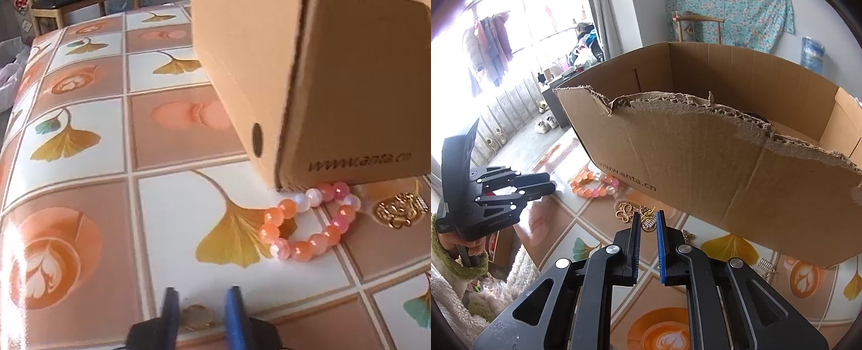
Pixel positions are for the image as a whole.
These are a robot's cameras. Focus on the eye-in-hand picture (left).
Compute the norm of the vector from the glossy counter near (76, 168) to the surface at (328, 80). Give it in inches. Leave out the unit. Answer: 5.5
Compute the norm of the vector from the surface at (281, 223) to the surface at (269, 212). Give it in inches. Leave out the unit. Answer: 0.3
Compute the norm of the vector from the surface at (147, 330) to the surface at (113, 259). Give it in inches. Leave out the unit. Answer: 2.0
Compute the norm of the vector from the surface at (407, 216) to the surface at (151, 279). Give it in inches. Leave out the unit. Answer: 5.5
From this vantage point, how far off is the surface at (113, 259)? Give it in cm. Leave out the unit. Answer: 12.8
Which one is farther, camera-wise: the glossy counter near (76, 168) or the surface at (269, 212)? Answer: glossy counter near (76, 168)
